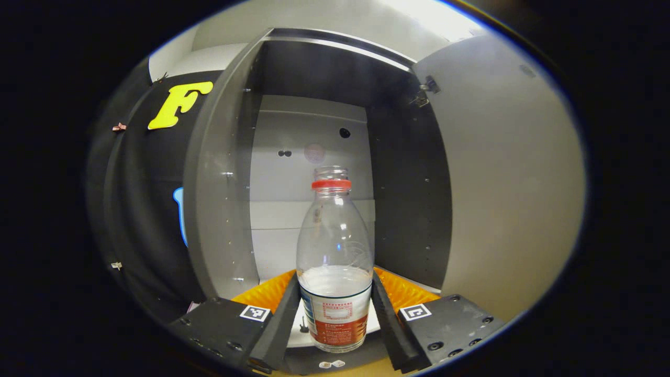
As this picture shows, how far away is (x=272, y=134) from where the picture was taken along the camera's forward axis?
1.354 ft

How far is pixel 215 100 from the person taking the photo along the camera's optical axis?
0.106m

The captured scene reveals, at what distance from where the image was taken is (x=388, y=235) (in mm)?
427

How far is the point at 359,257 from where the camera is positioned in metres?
0.099

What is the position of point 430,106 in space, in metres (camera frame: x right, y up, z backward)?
(0.201, 0.200, -0.262)

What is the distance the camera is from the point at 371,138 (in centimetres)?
49.7

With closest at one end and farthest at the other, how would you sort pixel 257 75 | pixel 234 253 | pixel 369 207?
1. pixel 234 253
2. pixel 257 75
3. pixel 369 207

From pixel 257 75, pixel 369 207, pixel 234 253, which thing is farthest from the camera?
pixel 369 207

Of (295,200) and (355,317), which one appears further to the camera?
(295,200)

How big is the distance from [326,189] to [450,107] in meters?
0.299

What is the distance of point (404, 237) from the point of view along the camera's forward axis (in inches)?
14.44

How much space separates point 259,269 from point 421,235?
408mm

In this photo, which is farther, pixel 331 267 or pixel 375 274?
pixel 375 274

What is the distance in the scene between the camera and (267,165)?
1.317 ft

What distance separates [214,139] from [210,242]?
110mm

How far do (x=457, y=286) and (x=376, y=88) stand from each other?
563mm

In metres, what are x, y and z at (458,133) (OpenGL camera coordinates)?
(0.218, 0.115, -0.212)

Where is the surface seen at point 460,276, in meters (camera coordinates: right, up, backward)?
(0.228, -0.171, -0.195)

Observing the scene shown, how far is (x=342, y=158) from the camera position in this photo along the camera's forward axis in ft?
1.553

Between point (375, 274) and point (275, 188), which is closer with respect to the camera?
point (375, 274)

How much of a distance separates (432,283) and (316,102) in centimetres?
63.7

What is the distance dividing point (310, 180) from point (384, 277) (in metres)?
0.353

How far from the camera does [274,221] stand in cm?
38.8
